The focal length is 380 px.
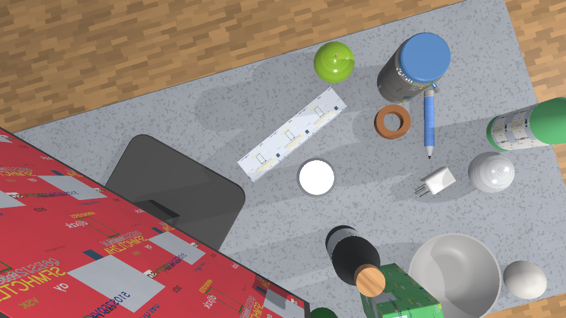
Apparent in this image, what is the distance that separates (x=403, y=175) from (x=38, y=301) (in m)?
0.530

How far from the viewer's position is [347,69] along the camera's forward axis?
0.585 meters

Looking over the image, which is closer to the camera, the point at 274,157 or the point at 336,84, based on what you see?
the point at 274,157

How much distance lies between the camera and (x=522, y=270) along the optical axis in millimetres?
563

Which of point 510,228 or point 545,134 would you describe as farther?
point 510,228

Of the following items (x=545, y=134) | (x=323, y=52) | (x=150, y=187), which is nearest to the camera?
(x=545, y=134)

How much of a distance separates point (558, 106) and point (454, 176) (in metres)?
0.172

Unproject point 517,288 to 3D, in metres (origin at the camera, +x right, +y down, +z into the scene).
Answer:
(0.350, 0.193, 0.562)

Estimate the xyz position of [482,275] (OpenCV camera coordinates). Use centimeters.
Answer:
(31.3, 18.3, 59.2)

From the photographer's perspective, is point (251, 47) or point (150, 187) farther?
point (251, 47)

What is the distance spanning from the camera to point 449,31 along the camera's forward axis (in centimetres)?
63.1

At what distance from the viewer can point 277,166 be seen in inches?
24.84

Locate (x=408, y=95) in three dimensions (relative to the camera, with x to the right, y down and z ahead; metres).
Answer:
(0.187, -0.095, 0.563)

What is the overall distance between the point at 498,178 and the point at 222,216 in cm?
42.8

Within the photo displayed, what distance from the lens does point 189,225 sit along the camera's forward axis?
0.622 metres

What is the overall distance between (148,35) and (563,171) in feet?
5.191

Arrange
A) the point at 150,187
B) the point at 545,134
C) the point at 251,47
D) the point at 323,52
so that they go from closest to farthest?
the point at 545,134 → the point at 323,52 → the point at 150,187 → the point at 251,47

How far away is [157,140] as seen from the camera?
2.075 feet

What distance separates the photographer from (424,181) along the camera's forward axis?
59.6cm

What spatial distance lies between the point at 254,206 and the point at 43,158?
0.310 m

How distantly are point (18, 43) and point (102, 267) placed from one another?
1511 millimetres

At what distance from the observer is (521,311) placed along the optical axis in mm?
1311

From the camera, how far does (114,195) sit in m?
0.503
